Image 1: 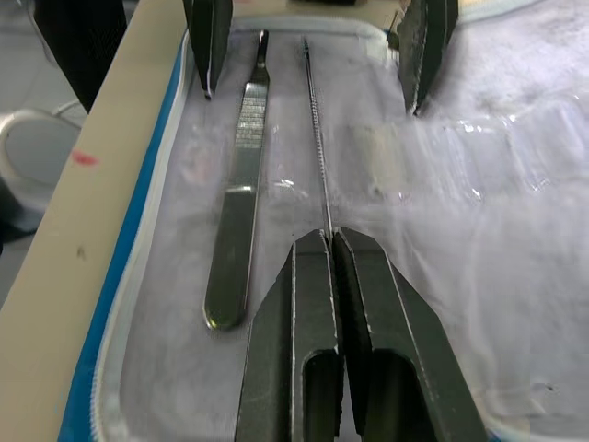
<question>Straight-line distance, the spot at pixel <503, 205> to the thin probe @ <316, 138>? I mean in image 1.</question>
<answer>2.5 inches.</answer>
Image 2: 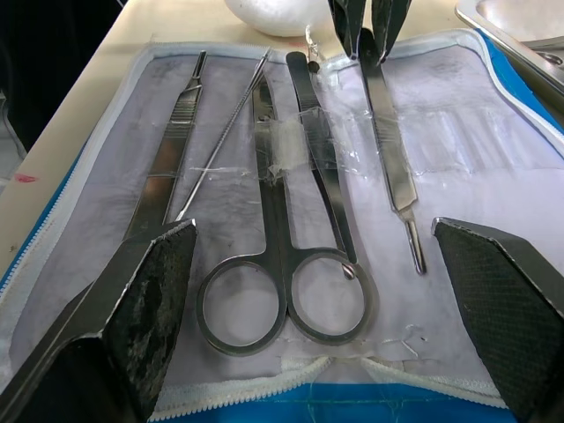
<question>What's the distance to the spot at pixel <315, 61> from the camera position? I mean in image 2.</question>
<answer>6.5 inches.</answer>
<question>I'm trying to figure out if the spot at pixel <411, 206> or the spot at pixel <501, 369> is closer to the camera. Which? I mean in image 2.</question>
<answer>The spot at pixel <501, 369>.</answer>
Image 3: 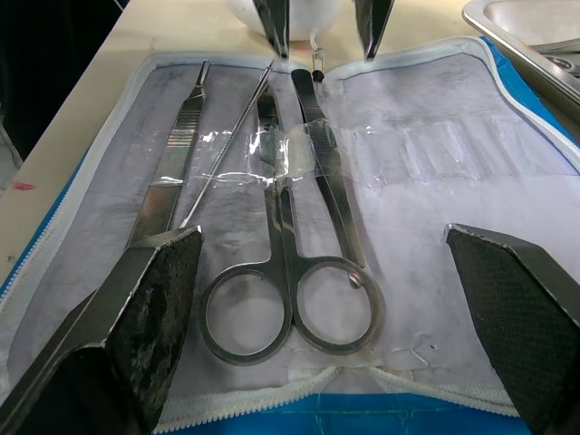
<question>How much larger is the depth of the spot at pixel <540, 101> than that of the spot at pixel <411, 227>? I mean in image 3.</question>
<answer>1.7 inches.</answer>
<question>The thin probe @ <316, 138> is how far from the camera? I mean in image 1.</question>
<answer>5.0 inches.</answer>
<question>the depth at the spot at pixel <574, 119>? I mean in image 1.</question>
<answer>5.2 inches.</answer>
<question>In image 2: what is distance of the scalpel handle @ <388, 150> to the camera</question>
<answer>4.8 inches.</answer>
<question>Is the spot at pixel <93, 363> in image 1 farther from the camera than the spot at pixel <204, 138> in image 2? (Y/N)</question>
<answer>N.</answer>
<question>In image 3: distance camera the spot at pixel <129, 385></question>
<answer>2.3 inches.</answer>
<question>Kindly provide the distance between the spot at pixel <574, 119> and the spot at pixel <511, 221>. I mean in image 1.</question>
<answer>2.2 inches.</answer>
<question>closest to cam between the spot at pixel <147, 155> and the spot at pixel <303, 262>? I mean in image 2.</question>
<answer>The spot at pixel <303, 262>.</answer>
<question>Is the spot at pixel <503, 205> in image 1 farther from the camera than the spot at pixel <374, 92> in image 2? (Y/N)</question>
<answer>N.</answer>
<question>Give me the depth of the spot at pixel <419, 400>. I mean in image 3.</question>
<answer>3.0 inches.</answer>
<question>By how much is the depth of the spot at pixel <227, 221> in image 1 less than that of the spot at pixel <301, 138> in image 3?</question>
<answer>0.8 inches.</answer>
